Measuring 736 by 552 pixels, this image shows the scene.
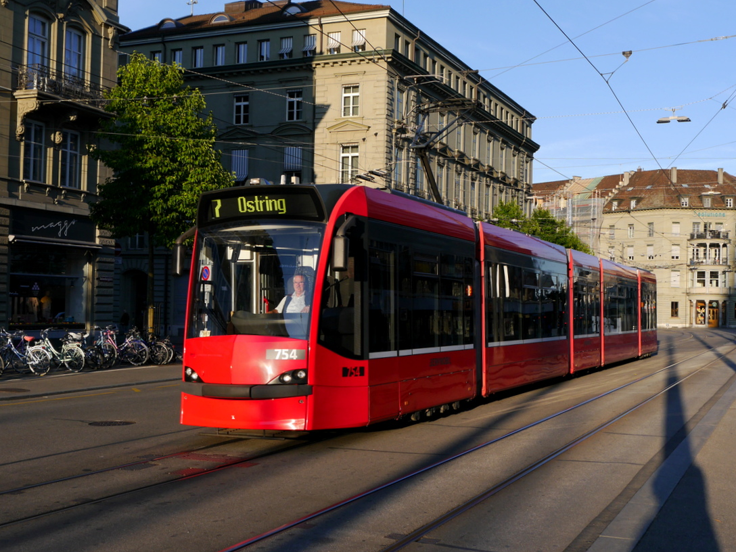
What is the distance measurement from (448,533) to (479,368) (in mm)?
7426

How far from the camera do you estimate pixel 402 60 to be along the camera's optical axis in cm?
4301

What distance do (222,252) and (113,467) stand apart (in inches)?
108

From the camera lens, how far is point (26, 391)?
16.4 meters

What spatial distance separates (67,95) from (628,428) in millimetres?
21308

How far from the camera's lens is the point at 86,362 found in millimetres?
21679

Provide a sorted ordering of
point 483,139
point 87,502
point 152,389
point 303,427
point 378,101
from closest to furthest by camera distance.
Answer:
point 87,502
point 303,427
point 152,389
point 378,101
point 483,139

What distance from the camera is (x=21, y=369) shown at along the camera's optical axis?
19763 millimetres

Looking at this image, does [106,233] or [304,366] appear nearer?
[304,366]

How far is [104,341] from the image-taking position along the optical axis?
22.5m

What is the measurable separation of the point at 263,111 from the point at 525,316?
108 ft

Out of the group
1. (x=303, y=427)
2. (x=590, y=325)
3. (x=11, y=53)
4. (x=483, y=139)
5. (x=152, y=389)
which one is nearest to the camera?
(x=303, y=427)

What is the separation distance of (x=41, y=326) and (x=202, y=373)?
1888 cm

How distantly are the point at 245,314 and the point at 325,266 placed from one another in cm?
104

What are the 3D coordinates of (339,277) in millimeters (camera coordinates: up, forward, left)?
(-11, 9260, 322)

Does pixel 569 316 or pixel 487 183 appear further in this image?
pixel 487 183

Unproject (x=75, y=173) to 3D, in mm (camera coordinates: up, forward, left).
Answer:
(3436, 27738, 9807)

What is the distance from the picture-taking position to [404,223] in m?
10.7

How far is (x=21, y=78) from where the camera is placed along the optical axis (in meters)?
25.2

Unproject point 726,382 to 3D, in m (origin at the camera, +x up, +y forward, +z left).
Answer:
(-2.56, 19.76, -8.62)

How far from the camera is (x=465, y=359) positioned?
41.4 ft

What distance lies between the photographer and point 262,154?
150 feet

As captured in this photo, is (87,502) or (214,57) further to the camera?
(214,57)
